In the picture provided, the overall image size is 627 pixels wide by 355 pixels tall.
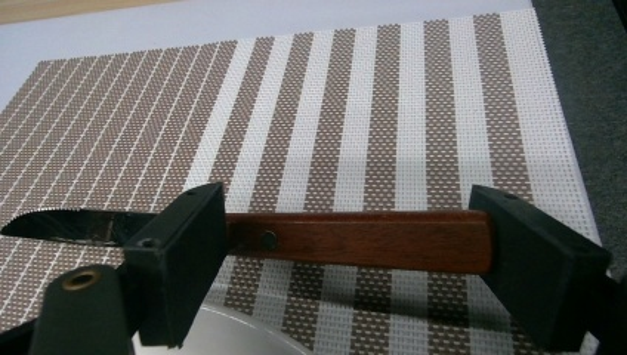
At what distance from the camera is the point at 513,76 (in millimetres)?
135

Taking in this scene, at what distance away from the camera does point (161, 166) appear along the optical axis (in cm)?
15.1

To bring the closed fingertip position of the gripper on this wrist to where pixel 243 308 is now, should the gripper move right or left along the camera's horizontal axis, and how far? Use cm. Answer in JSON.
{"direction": "left", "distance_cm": 3.3}

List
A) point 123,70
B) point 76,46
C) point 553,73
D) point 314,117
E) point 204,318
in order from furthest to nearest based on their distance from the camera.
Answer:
point 553,73 > point 76,46 > point 123,70 > point 314,117 > point 204,318

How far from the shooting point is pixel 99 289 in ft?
0.186

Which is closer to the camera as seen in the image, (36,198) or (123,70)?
(36,198)

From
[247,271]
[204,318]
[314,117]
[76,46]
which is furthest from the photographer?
[76,46]

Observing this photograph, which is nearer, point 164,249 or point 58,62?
point 164,249

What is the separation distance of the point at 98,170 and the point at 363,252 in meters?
0.143

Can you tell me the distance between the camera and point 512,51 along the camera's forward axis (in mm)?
141

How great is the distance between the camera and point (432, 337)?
0.312ft

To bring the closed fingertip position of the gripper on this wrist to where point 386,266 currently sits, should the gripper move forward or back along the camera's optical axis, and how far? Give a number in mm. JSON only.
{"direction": "back", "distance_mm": 31}

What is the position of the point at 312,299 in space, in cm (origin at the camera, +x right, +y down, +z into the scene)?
(0.0, 4.1, 10.8)

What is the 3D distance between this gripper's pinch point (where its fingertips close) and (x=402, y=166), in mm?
32

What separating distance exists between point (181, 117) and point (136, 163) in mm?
31

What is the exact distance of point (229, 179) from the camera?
0.138 metres

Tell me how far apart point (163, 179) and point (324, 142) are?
7.6 cm

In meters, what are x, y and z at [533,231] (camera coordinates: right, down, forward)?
(0.046, 0.011, 0.067)

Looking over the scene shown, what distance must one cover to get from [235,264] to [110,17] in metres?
0.222

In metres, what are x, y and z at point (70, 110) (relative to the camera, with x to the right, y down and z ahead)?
(-0.142, -0.040, 0.187)

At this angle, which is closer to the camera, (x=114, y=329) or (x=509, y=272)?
(x=114, y=329)

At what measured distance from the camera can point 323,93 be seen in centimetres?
15.1

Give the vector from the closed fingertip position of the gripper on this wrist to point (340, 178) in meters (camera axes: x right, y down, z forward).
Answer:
(0.002, -0.008, 0.015)

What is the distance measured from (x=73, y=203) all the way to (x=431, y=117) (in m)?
0.168

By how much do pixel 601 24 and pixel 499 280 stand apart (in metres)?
1.374

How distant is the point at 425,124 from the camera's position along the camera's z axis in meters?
0.132

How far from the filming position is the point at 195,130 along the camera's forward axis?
0.157 m
